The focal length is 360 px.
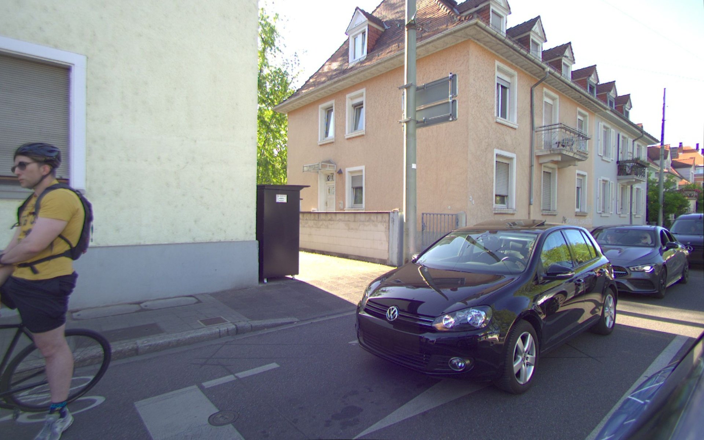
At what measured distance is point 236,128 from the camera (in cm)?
696

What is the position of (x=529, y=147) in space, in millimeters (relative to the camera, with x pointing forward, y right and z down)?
(14941, 7488, -2715)

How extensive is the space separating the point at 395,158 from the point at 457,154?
2.84m

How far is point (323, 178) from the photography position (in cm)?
1859

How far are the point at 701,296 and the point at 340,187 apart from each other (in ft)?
42.1

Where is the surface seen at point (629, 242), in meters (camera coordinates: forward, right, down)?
(7.97, 6.18, 0.57)

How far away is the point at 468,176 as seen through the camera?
39.8 ft

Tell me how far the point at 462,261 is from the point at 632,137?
27076mm

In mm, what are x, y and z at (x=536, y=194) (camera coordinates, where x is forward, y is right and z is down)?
(15420, 8024, -846)

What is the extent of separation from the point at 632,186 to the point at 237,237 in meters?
28.4

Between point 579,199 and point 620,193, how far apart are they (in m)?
5.93

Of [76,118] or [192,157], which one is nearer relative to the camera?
[76,118]

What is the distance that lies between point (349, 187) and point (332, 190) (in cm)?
176

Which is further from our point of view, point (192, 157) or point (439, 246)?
point (192, 157)

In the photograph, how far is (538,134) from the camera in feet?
50.5

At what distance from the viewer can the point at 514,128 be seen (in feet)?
46.3

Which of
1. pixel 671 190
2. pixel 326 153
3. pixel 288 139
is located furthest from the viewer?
pixel 671 190

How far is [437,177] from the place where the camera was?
42.9ft

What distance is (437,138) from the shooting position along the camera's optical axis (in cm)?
1303

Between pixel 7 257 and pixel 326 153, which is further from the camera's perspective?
pixel 326 153

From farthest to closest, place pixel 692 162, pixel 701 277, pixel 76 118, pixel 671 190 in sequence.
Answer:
pixel 692 162
pixel 671 190
pixel 701 277
pixel 76 118

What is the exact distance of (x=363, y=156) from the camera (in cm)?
1601

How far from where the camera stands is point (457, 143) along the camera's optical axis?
491 inches
